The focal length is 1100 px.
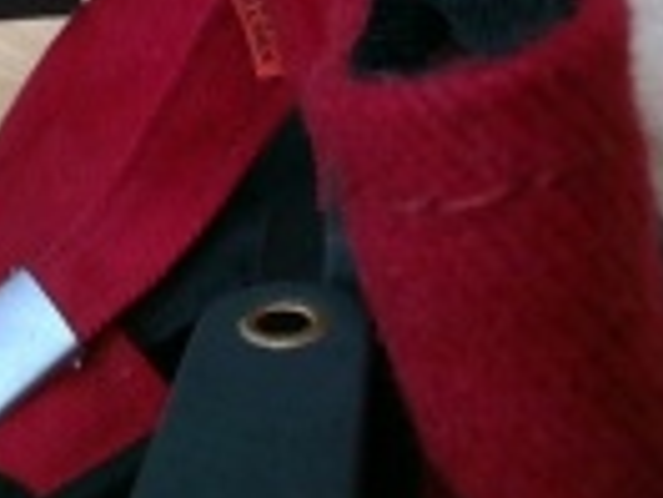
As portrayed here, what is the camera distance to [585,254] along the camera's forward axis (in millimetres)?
63

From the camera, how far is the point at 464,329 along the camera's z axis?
6.6cm

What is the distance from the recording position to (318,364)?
7.6cm

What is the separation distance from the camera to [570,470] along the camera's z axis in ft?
0.22

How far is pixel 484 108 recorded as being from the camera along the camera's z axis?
0.06m

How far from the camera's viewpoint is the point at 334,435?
0.227ft
